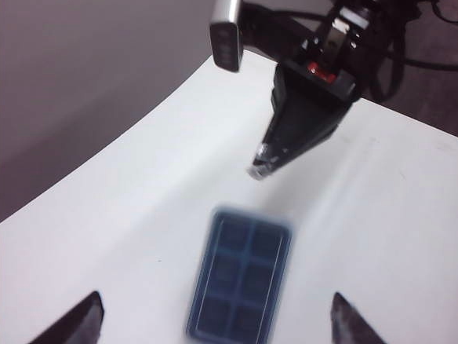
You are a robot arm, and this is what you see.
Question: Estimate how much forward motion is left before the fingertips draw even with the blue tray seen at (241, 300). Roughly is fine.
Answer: 5 inches.

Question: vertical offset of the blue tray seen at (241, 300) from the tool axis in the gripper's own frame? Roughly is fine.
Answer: 7 inches down.

